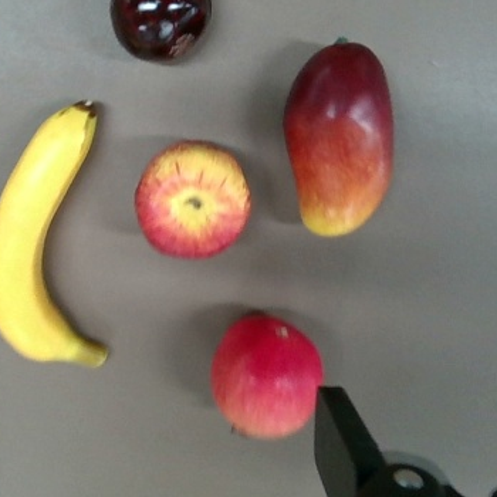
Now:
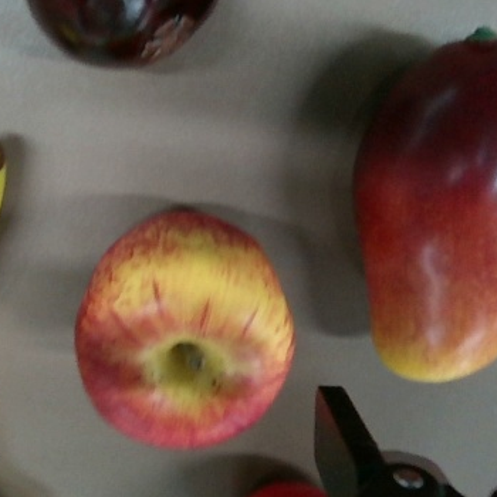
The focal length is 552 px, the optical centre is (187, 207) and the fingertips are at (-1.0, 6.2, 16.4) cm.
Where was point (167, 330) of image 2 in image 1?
[183, 186]
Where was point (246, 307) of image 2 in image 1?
[221, 174]
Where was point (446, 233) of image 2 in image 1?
[324, 139]
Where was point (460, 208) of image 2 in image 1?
[331, 126]
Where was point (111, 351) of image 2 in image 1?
[154, 199]
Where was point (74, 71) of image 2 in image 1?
[132, 66]
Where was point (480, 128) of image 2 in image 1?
[339, 86]
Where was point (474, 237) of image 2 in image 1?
[338, 141]
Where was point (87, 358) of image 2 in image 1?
[141, 204]
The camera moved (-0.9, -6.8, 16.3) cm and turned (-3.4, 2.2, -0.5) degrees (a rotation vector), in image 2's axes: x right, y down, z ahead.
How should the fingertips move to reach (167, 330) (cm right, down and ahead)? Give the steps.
In image 1: (183, 186)
Lens distortion: small
With the camera's turn undone = (183, 186) rotated by (3.4, -2.2, 0.5) degrees = (162, 153)
Shift in y = 153 - 330 = -177 px
Pixels from centre = 153 - 207 = -54 px
Depth = (focal length · move down - pixels from centre · move ahead) / shift = (552 · (-6.8) - (-54) · 16.3) / (-177) = (-3753.6 - (-880.2)) / (-177) = -2873.4 / (-177) = 16.2 cm
Right of the camera = (x - centre x) · depth / focal length = (167 - 187) · 16.2 / 552 = -0.6 cm
Down from the camera = (y - centre y) · depth / focal length = (330 - 207) · 16.2 / 552 = 3.6 cm
Offset = (right, down, depth) - fingertips = (-0.6, 3.6, 16.2) - (-1.0, 6.2, 16.4) = (0.4, -2.6, -0.2) cm
Is that point where the fingertips would close? no
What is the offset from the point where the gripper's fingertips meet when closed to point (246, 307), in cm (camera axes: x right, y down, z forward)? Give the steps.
In image 1: (221, 174)
Lens distortion: small
With the camera's turn undone = (221, 174) rotated by (3.4, -2.2, 0.5) degrees = (200, 141)
Shift in y = 141 - 307 = -166 px
Pixels from centre = 141 - 207 = -66 px
Depth = (focal length · move down - pixels from centre · move ahead) / shift = (552 · (-6.8) - (-66) · 16.3) / (-166) = (-3753.6 - (-1075.8)) / (-166) = -2677.8 / (-166) = 16.1 cm
Right of the camera = (x - centre x) · depth / focal length = (246 - 187) · 16.1 / 552 = 1.7 cm
Down from the camera = (y - centre y) · depth / focal length = (307 - 207) · 16.1 / 552 = 2.9 cm
Offset = (right, down, depth) - fingertips = (1.7, 2.9, 16.1) - (-1.0, 6.2, 16.4) = (2.7, -3.3, -0.3) cm
Is that point where the fingertips would close? no
